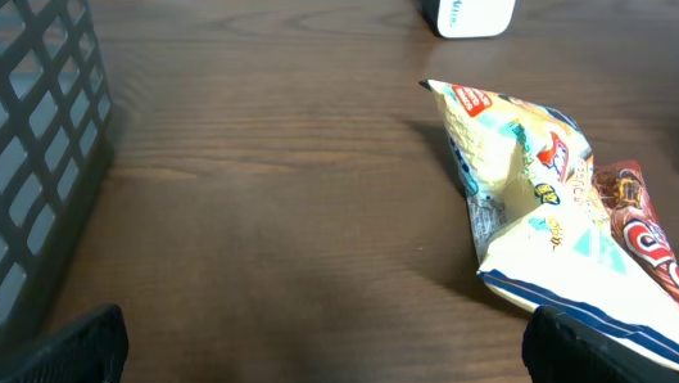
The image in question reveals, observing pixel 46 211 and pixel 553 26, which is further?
pixel 553 26

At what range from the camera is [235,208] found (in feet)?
0.94

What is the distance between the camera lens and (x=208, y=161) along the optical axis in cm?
31.7

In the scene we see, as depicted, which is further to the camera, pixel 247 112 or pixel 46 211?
pixel 247 112

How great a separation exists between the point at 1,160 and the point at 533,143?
0.28 meters

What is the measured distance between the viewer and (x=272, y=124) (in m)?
0.35

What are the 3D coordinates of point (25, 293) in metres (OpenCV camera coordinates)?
(-0.151, 0.049, 0.193)

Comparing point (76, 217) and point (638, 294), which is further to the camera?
point (76, 217)

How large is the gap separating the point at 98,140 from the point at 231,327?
6.12 inches

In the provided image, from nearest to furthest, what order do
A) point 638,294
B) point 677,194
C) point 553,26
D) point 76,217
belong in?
point 638,294, point 76,217, point 677,194, point 553,26

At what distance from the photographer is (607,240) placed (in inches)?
8.03

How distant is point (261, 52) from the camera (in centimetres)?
43.4

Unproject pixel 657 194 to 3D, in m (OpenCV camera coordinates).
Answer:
(0.241, 0.002, 0.323)

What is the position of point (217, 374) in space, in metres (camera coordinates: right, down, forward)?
(-0.063, 0.094, 0.213)

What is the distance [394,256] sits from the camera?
27.0 centimetres

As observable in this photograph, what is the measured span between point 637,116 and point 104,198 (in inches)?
18.06

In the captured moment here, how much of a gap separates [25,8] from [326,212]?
0.20 metres

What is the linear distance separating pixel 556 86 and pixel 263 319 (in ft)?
1.19

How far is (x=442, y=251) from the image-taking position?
0.28 m

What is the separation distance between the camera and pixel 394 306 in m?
0.25

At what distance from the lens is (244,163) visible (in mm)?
319

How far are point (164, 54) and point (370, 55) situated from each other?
0.703 feet

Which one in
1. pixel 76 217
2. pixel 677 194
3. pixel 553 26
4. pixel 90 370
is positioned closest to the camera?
pixel 90 370
